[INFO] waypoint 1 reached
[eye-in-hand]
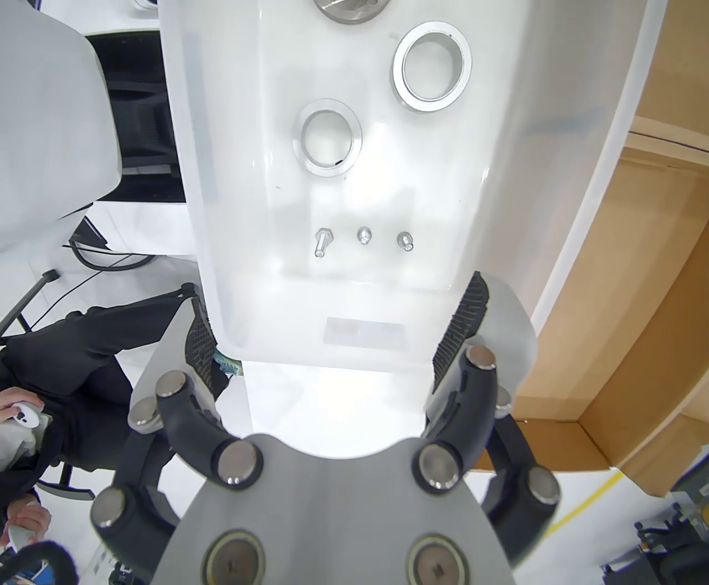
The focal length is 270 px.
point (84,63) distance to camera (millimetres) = 203
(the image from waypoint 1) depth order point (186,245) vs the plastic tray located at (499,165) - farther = point (186,245)
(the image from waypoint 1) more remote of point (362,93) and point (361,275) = point (361,275)
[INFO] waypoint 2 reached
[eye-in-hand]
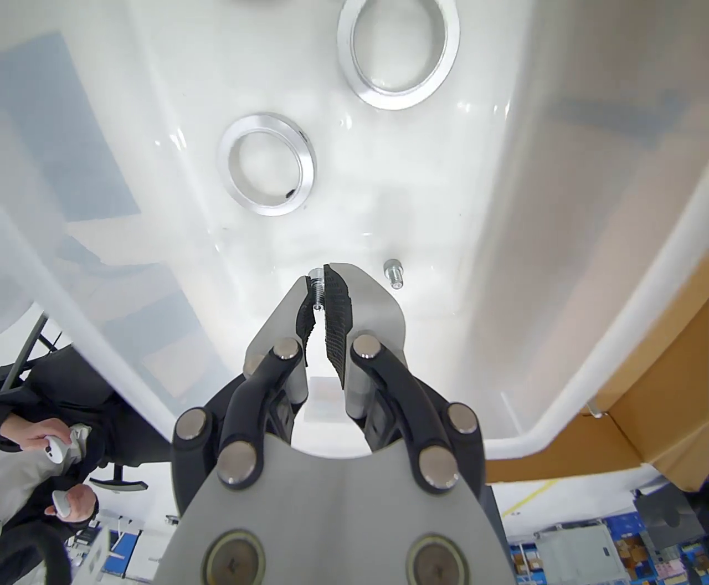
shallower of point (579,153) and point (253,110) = point (579,153)
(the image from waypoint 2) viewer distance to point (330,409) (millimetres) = 161
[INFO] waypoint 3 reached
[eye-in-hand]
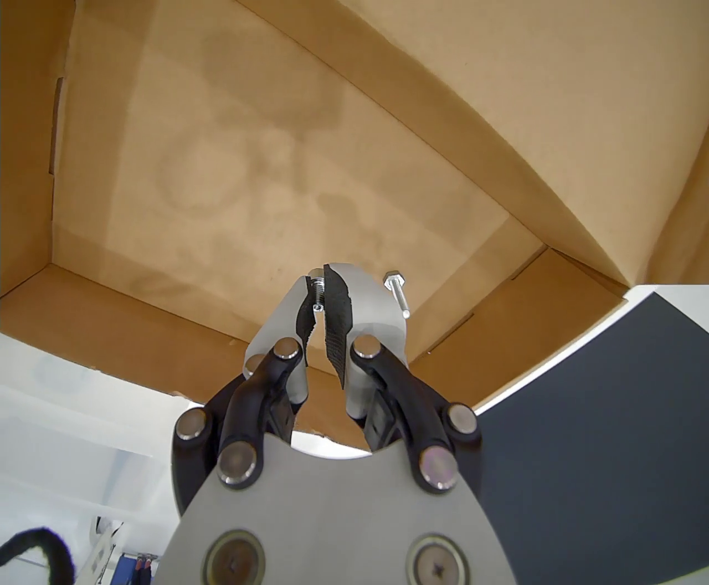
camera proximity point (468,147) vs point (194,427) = point (194,427)
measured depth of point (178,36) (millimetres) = 119
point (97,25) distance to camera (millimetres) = 114
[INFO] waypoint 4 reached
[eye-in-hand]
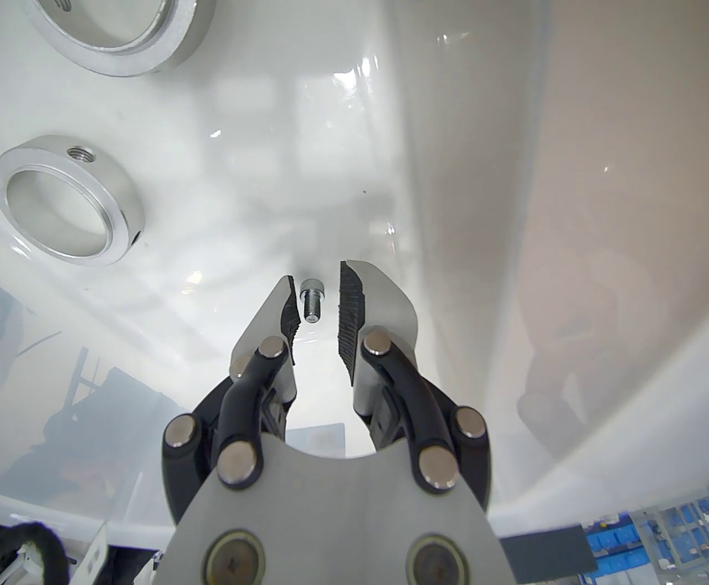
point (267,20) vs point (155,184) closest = point (267,20)
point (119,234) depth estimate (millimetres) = 104
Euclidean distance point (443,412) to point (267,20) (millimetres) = 121
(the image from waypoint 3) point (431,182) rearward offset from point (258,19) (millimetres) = 45
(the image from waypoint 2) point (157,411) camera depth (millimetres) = 124
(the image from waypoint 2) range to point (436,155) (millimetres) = 139
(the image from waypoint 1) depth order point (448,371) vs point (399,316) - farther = point (399,316)
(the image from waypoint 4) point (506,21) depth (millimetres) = 70
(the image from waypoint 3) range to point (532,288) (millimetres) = 182
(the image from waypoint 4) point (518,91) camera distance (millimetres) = 82
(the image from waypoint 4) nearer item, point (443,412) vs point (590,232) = point (443,412)
